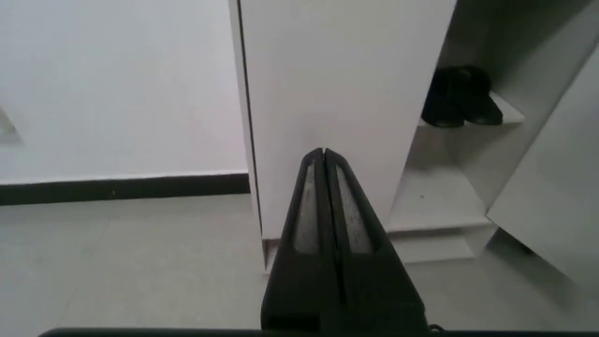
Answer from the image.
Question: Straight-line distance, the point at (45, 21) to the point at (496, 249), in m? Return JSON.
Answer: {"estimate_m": 1.023}

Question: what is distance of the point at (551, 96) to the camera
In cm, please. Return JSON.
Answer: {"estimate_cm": 47.4}

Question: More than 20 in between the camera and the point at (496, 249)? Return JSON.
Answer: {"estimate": true}

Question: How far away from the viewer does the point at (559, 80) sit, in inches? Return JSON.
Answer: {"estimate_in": 18.2}

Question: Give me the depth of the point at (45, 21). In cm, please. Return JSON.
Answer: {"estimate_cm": 52.5}

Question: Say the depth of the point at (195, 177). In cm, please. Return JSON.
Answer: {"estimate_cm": 76.6}

